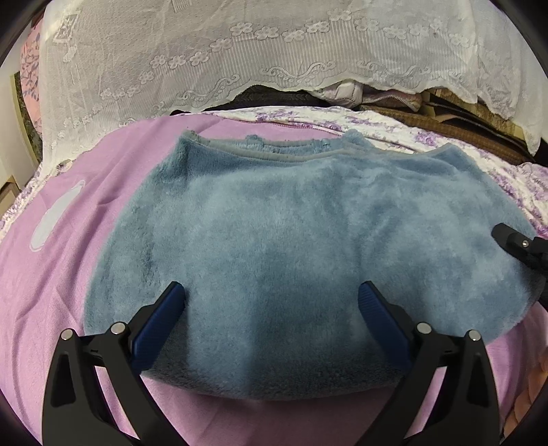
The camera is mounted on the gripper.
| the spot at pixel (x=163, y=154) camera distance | 0.280 m. |
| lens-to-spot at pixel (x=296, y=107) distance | 0.372 m. |
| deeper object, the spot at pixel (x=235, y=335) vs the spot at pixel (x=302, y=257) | The spot at pixel (x=302, y=257). |
